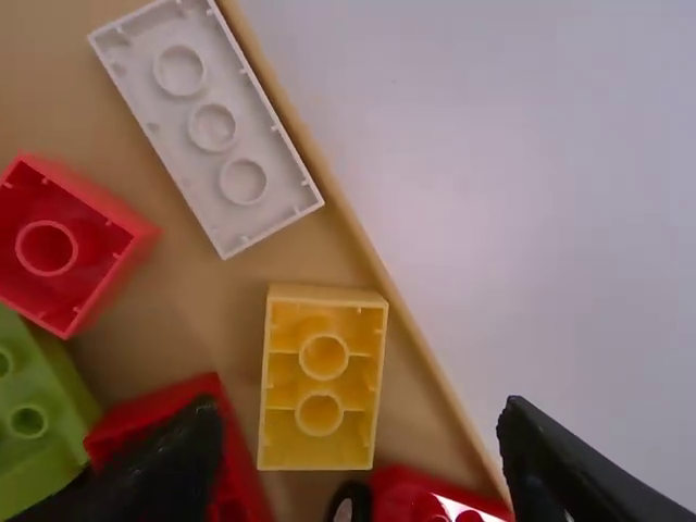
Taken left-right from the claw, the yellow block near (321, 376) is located 1.0 centimetres left.
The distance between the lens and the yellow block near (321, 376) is 11.0 centimetres.
